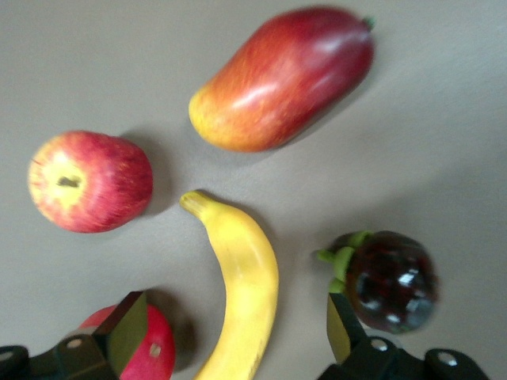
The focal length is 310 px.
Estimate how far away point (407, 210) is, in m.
0.219
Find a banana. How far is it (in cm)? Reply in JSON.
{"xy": [240, 243], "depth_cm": 21.2}
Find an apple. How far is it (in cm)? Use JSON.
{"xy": [90, 178], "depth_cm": 18.9}
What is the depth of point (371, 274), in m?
0.181
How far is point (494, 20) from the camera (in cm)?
20.0
